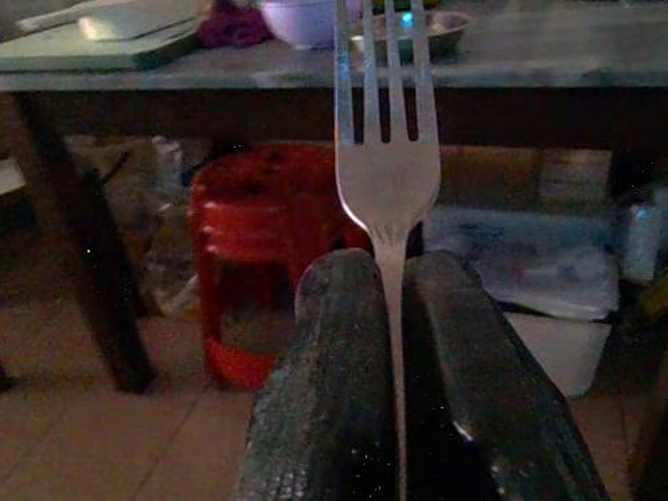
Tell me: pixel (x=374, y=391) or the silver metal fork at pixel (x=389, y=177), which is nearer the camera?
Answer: pixel (x=374, y=391)
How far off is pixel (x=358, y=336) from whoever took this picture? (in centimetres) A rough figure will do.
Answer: 7 centimetres
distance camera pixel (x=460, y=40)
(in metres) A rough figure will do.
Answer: 0.65 metres
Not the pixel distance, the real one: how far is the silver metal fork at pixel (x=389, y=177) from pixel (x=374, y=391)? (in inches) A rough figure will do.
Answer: 2 inches
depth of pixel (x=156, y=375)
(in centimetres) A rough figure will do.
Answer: 120 centimetres
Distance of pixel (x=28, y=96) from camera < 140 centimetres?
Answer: yes
